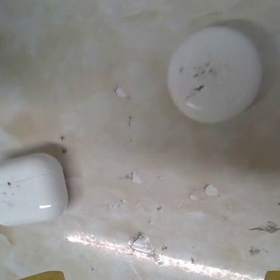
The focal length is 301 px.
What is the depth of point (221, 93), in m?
0.15
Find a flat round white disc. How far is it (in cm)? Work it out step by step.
Location: (215, 72)
Edges: (171, 96), (258, 53)
Size in the image = √((258 − 171)² + (96 − 53)²) = 97 px
True size ≈ 4.9 cm
Distance = focal length × true size / size in the image = 301 × 4.9 / 97 = 15.2 cm
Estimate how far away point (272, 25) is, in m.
0.16
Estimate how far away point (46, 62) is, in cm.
19.8
